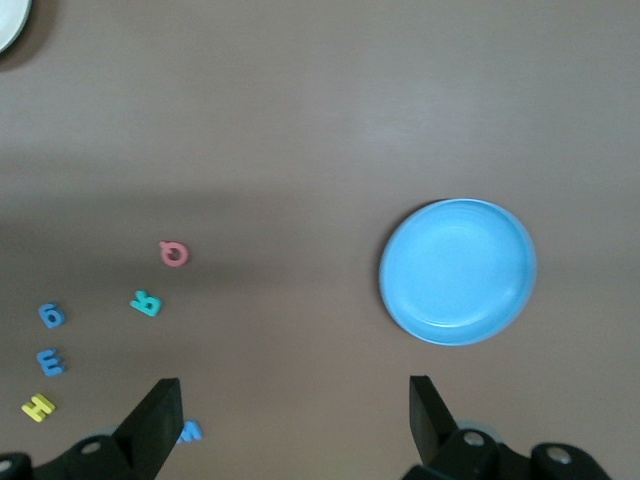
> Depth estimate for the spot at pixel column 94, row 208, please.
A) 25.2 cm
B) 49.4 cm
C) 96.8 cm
B
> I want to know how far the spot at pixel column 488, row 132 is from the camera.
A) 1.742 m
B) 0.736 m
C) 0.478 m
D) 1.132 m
C
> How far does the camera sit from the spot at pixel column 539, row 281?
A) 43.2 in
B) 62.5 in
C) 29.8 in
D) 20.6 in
D
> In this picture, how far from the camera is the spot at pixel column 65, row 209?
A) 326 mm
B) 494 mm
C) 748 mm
B
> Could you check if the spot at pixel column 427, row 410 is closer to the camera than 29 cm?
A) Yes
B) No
A
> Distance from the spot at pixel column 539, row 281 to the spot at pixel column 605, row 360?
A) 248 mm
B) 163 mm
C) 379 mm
B
